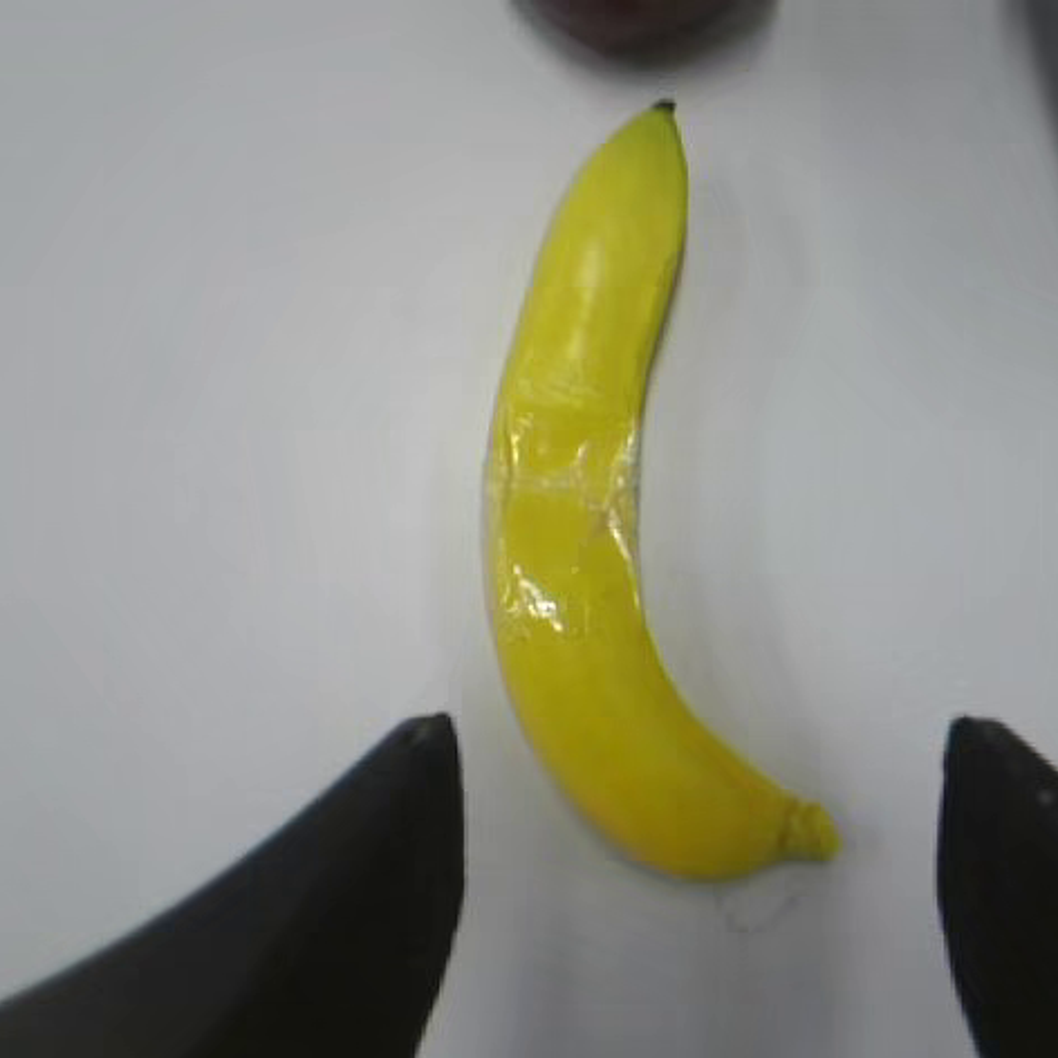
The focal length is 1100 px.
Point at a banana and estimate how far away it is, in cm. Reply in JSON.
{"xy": [673, 796], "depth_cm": 22.9}
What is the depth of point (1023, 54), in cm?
28.6
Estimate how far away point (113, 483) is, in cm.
25.7
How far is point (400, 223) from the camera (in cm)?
26.9
